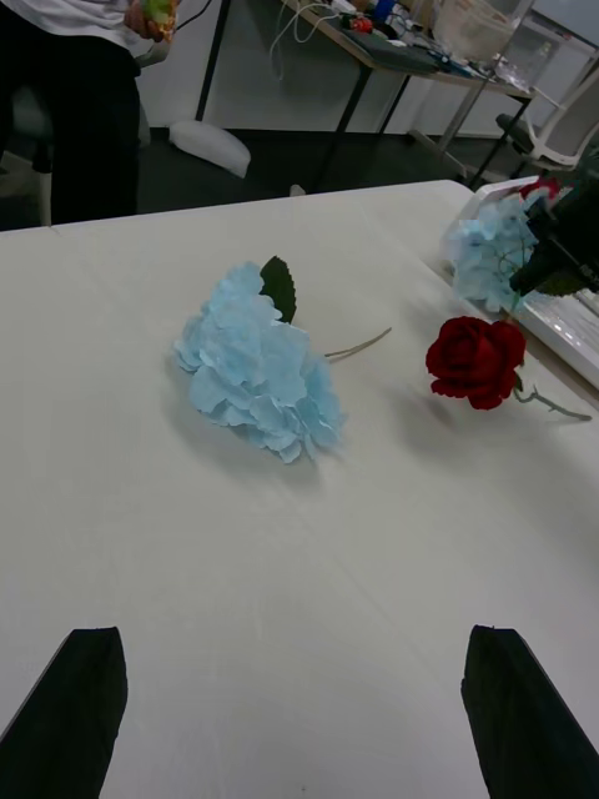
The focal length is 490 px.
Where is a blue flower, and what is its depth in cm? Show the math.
Pixel: (240, 358)
Edge pixels: (204, 306), (312, 456)
Apparent size = sqrt((312 - 204)**2 + (456 - 306)**2) = 185 px
Real size ~ 14.9 cm
Distance from the camera = focal length * real size / apparent size = 490 * 14.9 / 185 = 39.5 cm
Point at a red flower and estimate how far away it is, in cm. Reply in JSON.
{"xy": [486, 365], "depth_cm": 44.0}
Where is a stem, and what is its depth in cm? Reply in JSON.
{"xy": [535, 395], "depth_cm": 60.9}
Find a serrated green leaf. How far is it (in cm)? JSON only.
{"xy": [277, 279], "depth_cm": 41.5}
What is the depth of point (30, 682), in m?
0.25
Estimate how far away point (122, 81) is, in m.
1.14
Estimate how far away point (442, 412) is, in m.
0.52
